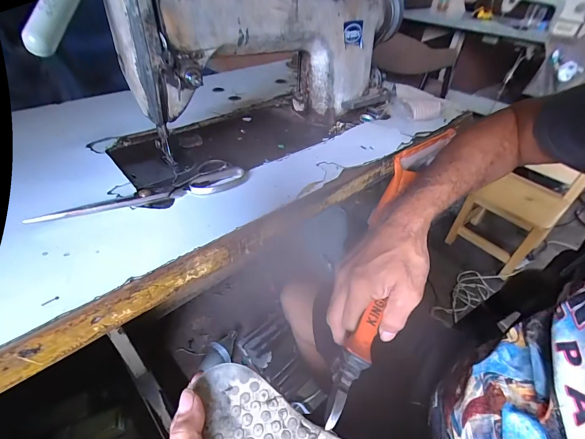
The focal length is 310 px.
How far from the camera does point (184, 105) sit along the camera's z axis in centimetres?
39.8

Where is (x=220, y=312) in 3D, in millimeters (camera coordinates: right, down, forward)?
(-266, 343, 1127)

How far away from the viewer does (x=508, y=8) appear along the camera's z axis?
6.097ft

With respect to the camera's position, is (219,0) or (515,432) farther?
(219,0)

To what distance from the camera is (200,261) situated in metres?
0.329

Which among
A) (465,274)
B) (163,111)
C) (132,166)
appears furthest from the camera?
(465,274)

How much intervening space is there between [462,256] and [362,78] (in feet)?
3.524

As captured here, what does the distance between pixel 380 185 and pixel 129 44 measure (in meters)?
0.404

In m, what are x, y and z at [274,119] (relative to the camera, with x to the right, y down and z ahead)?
(-0.035, -0.196, 0.602)

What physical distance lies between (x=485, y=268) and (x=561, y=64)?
1218 millimetres

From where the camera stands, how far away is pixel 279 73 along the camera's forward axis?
0.817 metres

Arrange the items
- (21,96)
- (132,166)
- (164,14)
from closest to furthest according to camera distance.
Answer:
(164,14) → (132,166) → (21,96)

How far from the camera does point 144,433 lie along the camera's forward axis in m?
0.885

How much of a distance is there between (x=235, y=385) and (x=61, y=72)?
170.4 cm

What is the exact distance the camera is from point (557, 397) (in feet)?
0.741

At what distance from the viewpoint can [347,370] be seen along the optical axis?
277 mm

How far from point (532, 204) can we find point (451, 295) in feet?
1.506

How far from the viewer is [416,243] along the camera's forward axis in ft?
0.980

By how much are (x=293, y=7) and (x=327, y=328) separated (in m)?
0.547

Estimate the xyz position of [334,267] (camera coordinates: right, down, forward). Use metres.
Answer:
(0.081, 0.092, 0.588)

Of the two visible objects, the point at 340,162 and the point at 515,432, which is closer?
the point at 515,432

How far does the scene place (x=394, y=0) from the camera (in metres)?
0.547

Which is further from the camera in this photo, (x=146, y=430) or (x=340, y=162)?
(x=146, y=430)
